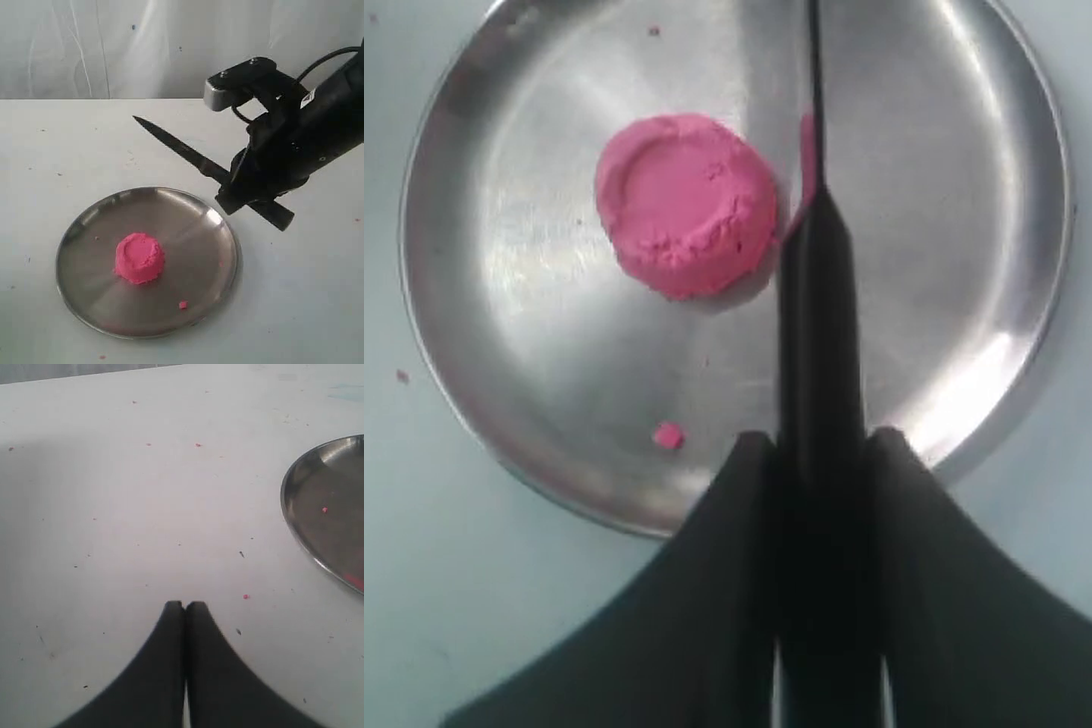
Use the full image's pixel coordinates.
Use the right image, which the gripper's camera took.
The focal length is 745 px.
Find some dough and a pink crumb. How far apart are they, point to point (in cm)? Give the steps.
Dough: at (686, 203), depth ≈ 28.3 cm
Pink crumb: at (668, 438), depth ≈ 29.0 cm
Gap across the image ≈ 9.0 cm
Depth gap = 29.0 − 28.3 = 0.7 cm
Distance = √(gap across the image² + depth gap²) = √(9.0² + 0.7²) = 9.0 cm
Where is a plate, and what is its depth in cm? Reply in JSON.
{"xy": [958, 230], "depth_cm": 29.5}
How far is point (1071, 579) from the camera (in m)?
0.272
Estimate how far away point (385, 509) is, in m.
0.301
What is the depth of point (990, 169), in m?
0.297
